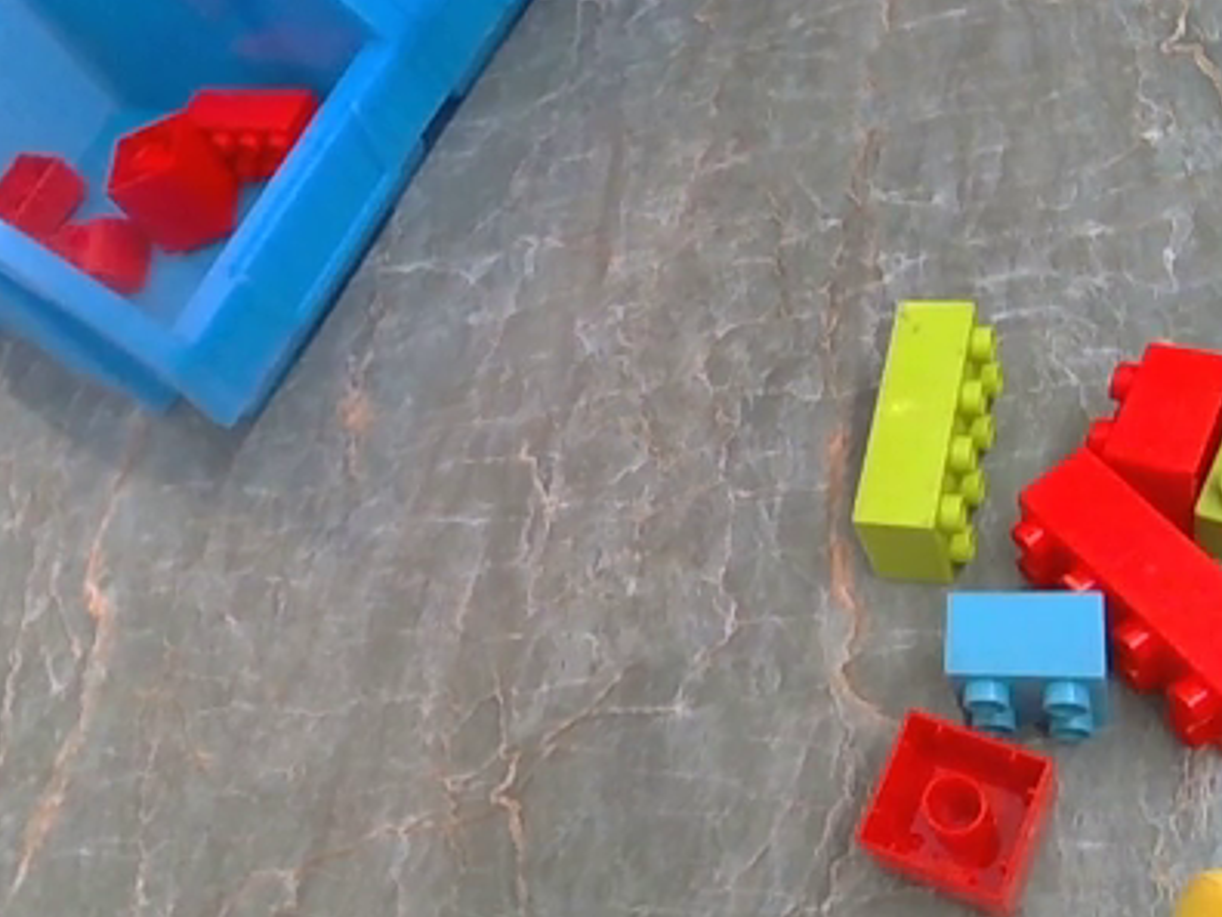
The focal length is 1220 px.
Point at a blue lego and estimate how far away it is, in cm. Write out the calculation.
Location: (1022, 649)
Endpoints: (945, 666), (1106, 666)
Apparent size = 1106 - 945 = 161 px
Actual size ~ 3.2 cm
Distance from the camera = focal length * actual size / apparent size = 1220 * 3.2 / 161 = 24.2 cm
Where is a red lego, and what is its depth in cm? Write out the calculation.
Location: (961, 810)
Endpoints: (931, 883), (989, 737)
Apparent size = sqrt((989 - 931)**2 + (883 - 737)**2) = 157 px
Actual size ~ 3.3 cm
Distance from the camera = focal length * actual size / apparent size = 1220 * 3.3 / 157 = 25.6 cm
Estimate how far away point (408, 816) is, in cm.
33.1
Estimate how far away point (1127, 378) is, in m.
0.278
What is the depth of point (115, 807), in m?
0.374
